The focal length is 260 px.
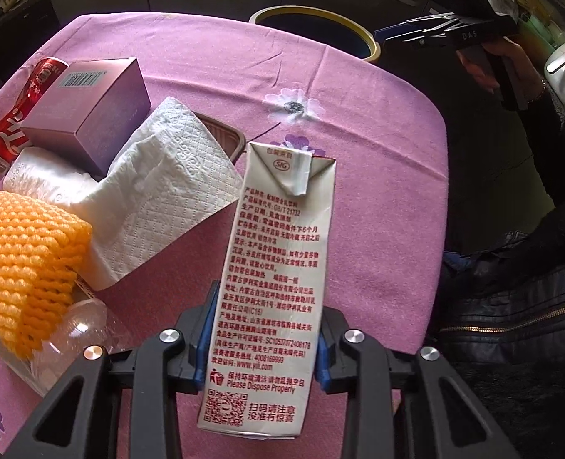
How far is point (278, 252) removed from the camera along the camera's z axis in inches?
3.32

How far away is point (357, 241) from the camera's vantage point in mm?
164

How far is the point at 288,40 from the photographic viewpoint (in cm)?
23.4

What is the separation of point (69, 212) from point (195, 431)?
5.45 inches

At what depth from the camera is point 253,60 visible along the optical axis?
21.2 centimetres

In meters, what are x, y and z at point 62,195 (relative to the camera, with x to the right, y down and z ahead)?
(-0.109, -0.017, 0.092)

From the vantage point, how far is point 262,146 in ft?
0.309

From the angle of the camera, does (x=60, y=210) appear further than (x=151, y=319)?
No

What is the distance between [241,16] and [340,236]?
0.735 meters

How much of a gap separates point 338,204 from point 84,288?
0.159m

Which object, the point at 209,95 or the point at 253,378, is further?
the point at 209,95

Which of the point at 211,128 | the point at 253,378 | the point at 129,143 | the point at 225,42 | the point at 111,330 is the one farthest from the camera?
the point at 225,42

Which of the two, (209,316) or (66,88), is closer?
(209,316)

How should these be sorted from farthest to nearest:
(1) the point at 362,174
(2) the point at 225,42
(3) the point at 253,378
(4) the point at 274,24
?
(4) the point at 274,24, (2) the point at 225,42, (1) the point at 362,174, (3) the point at 253,378

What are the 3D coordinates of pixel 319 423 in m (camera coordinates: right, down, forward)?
(0.025, 0.118, 0.122)

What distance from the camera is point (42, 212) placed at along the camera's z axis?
0.241ft

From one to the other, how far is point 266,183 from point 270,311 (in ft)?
0.144

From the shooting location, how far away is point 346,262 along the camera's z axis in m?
0.158

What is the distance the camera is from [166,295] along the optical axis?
13.5 cm

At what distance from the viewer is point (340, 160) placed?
0.183 m

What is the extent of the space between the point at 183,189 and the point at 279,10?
464mm

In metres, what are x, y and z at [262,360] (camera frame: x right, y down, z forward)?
(-0.006, 0.042, 0.074)
